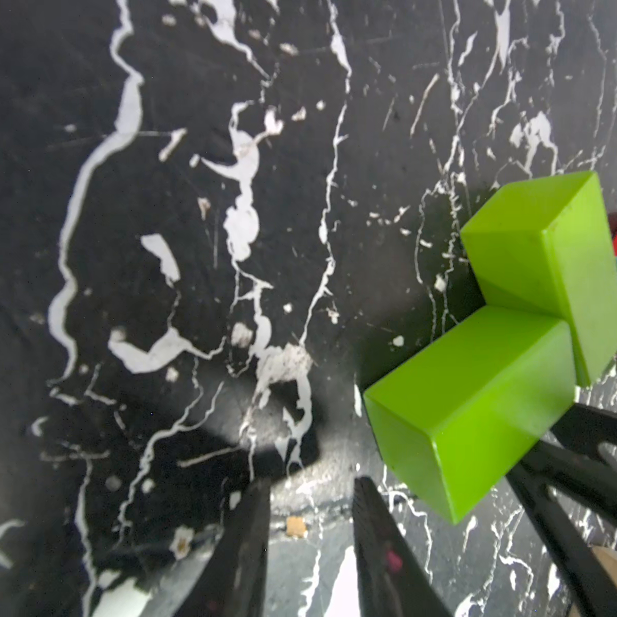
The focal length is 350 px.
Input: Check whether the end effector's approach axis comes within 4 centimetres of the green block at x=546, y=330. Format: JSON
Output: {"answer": false}
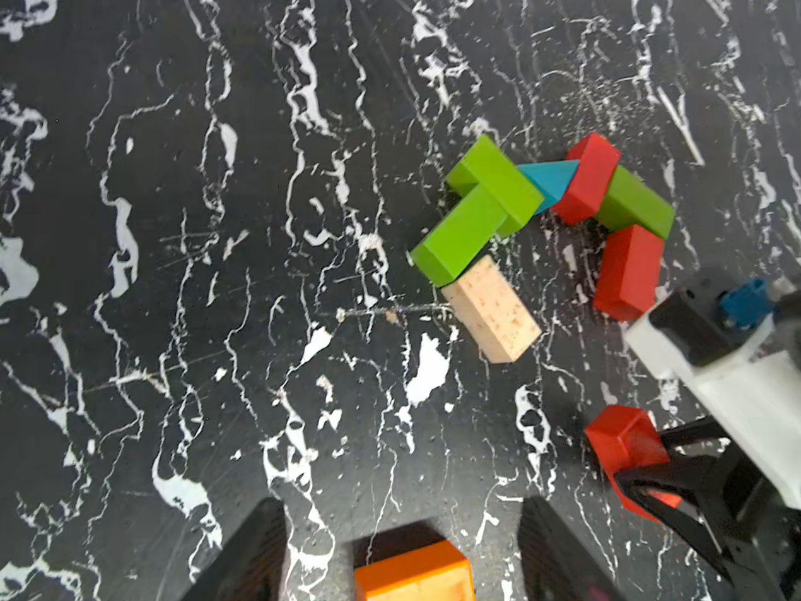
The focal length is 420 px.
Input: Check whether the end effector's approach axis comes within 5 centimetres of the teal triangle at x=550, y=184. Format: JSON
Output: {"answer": false}
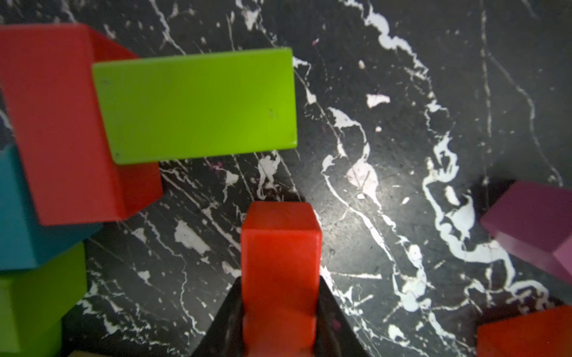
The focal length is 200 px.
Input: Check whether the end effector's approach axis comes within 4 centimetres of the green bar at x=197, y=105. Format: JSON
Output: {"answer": false}
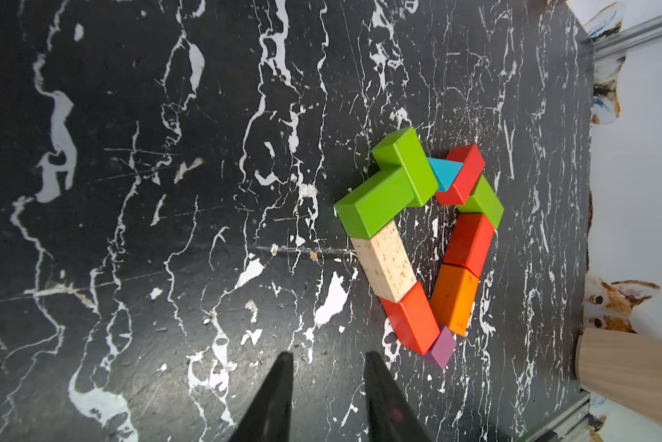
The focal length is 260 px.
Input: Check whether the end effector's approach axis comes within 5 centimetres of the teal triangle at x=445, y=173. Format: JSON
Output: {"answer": false}
